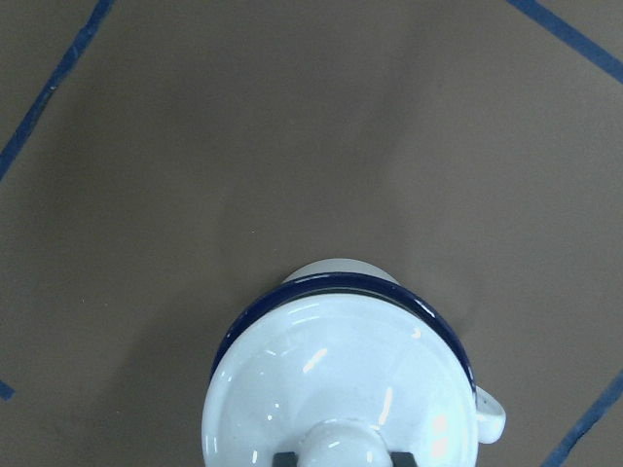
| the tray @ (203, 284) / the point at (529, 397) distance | No tray in view |
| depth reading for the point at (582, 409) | 11.0 inches |
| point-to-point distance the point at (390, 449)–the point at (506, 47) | 9.2 inches |
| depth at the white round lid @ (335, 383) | 6.5 inches |
